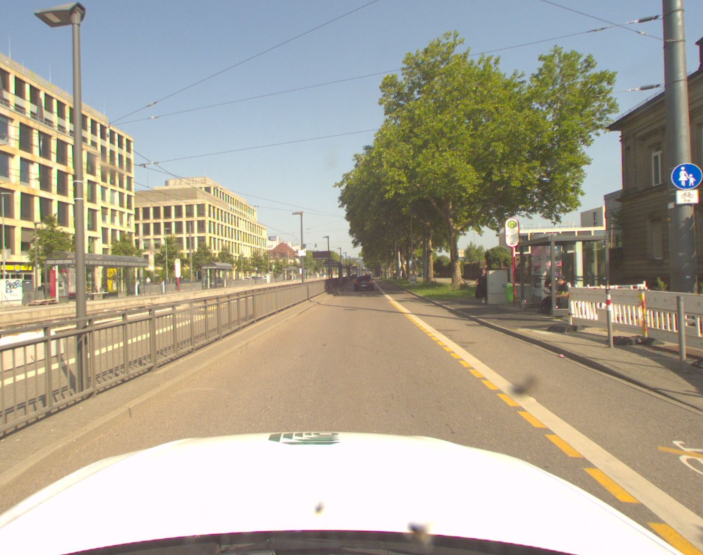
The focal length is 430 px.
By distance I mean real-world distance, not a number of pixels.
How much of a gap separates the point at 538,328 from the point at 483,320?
8.57 ft

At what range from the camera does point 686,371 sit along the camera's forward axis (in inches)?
276

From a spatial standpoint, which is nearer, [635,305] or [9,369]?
[9,369]

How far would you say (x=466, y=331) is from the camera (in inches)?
478

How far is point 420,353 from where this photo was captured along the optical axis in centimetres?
854

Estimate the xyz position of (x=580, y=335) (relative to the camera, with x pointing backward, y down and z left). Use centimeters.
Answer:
(-1056, 130, -514)

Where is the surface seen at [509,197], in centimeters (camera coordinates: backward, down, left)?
(-3622, -643, -1238)

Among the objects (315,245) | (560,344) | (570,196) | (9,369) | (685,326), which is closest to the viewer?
(9,369)

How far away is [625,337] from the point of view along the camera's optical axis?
9.72 metres

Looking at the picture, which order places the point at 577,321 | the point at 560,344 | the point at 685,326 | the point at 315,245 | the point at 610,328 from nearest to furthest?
the point at 685,326
the point at 560,344
the point at 610,328
the point at 577,321
the point at 315,245

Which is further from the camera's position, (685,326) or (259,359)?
(685,326)

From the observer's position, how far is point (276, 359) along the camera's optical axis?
25.2ft

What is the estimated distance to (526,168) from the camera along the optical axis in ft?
87.8

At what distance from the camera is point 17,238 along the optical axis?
40.4 m

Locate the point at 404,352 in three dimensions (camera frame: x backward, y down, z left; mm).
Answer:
(-8654, 1460, -966)

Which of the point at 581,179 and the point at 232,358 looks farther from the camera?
the point at 581,179

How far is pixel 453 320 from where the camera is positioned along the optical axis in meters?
15.3

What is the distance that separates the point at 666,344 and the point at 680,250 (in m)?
17.2

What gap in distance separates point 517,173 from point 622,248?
8.08 meters

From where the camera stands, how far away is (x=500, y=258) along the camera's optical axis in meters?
51.0

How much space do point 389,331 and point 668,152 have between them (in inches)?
812

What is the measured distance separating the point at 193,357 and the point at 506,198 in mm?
31749

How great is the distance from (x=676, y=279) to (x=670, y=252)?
1.38 m
